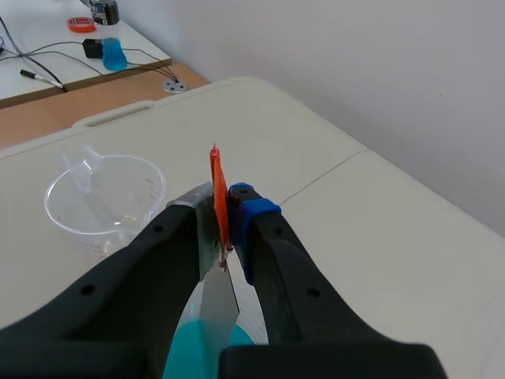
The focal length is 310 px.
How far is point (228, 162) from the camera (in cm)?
42.6
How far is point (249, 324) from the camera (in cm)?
26.2
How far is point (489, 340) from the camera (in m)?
0.305
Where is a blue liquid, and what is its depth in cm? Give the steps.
Pixel: (114, 59)
Edge pixels: (113, 38), (115, 70)
Size in pixels = √((115 − 113)² + (70 − 38)²) = 32 px
Real size ≈ 9.0 cm
Distance from the camera = focal length × real size ÷ size in pixels = 310 × 9.0 ÷ 32 = 87.2 cm
